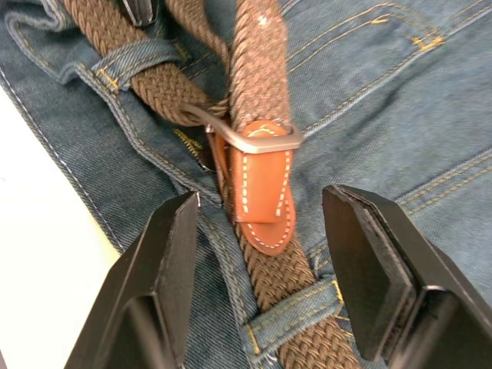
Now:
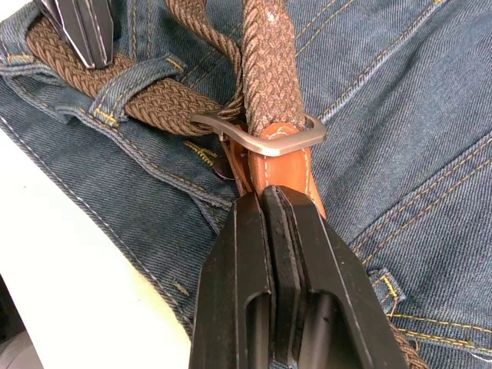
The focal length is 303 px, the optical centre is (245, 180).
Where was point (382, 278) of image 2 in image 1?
[333, 282]
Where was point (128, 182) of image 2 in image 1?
[115, 157]
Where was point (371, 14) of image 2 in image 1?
[365, 47]
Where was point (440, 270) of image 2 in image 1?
hidden
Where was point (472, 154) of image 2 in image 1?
[425, 190]
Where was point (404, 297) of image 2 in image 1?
hidden
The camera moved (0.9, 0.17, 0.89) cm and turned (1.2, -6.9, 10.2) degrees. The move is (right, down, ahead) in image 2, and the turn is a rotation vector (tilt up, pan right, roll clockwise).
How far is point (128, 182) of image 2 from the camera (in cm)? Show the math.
Same point in image 1: (115, 157)
Lens distortion: small
Without the rotation = (115, 157) rotated by (-1.2, 6.9, -10.2) degrees = (155, 183)
Parallax in x = 155 − 128 = 27 px
Pixels from centre = 155 − 245 = -90 px
Depth = (focal length × move right − pixels from centre × move ahead) / parallax = (303 × 0.9 − (-90) × 0.89) / 27 = (272.7 − (-80.1)) / 27 = 352.8 / 27 = 13.1 cm
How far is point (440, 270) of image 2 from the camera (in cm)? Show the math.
Same point in image 1: hidden, so can't triangulate
Depth ≈ 11.9 cm
